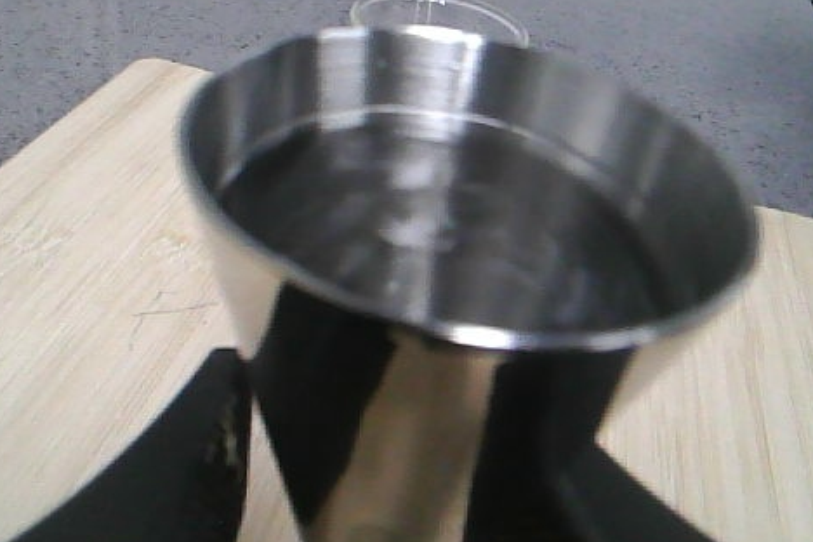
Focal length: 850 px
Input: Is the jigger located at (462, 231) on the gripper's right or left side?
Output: That's right.
